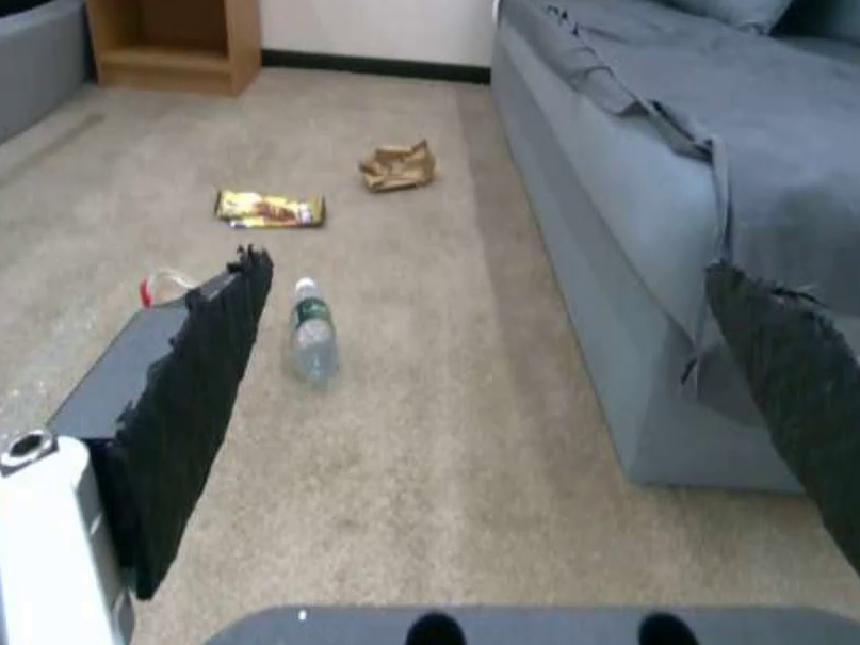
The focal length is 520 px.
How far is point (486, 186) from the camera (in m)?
1.226
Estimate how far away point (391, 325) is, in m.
0.801
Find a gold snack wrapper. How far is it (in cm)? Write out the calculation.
Location: (244, 209)
Endpoints: (215, 208), (325, 215)
Apparent size = √((325 - 215)² + (215 - 208)²) = 110 px
Actual size ≈ 20.9 cm
Distance from the camera = focal length × actual size / apparent size = 520 × 20.9 / 110 = 98.8 cm
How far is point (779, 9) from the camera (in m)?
1.050
